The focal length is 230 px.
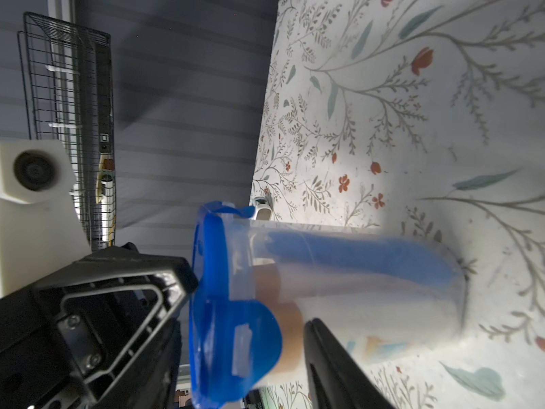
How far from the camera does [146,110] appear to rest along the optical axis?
1.470 ft

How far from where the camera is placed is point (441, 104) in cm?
15.9

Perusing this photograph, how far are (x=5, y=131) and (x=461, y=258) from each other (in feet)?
2.192

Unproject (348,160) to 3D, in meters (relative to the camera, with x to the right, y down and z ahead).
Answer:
(0.073, -0.040, 0.235)

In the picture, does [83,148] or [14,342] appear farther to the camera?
[83,148]

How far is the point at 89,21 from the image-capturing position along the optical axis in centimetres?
37.3

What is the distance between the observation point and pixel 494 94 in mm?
136

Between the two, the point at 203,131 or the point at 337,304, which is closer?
the point at 337,304

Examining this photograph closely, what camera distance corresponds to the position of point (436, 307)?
5.17 inches

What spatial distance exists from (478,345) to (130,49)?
0.585 m

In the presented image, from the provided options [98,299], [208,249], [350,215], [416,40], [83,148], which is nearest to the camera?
[208,249]

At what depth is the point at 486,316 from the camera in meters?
0.135

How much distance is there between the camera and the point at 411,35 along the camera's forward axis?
0.180 meters

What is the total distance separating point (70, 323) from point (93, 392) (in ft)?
0.107

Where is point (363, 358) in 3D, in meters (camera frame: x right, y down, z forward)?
(0.043, 0.070, 0.119)

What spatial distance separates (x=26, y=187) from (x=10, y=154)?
16mm

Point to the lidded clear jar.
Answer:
[442,312]

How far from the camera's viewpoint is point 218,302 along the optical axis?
0.079m
